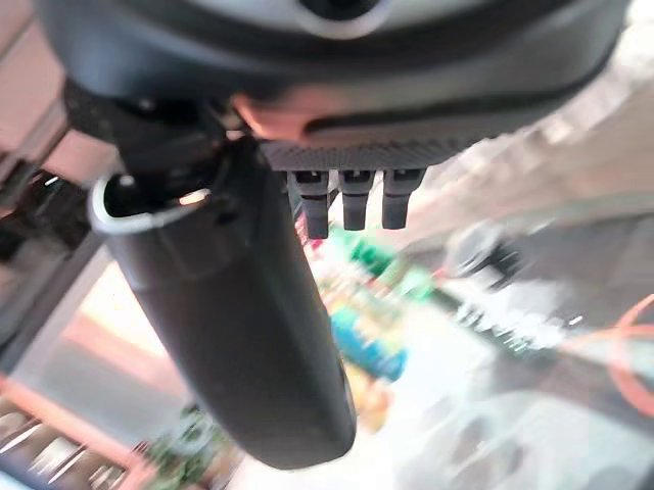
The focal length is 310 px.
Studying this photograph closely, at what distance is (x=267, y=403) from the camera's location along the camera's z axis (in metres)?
0.08

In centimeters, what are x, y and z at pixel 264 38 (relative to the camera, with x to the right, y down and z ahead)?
(-0.8, -3.0, 4.3)

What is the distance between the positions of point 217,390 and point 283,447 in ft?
0.10

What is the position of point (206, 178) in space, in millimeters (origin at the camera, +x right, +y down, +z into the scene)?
(-21, -14, 55)

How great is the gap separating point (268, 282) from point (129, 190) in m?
0.03

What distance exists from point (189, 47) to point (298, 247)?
4.4cm

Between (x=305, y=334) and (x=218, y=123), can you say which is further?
(x=305, y=334)

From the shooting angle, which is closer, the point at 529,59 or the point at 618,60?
the point at 529,59

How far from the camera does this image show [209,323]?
0.07 meters

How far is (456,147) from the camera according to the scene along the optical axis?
0.06 metres

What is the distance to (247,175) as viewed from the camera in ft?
0.19

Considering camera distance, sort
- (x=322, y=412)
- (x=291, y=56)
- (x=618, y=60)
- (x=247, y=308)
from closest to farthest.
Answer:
1. (x=291, y=56)
2. (x=247, y=308)
3. (x=322, y=412)
4. (x=618, y=60)

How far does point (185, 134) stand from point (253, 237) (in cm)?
2.1

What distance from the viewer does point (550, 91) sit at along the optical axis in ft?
0.16

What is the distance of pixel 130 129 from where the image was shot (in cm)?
5.1

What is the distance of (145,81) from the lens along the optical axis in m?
0.05

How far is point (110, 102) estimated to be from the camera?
49 millimetres

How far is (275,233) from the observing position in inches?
2.58

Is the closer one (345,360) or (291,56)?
(291,56)

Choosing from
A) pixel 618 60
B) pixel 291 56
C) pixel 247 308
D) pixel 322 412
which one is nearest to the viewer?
pixel 291 56

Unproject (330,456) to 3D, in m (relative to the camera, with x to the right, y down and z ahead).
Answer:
(0.002, 0.064, 0.098)
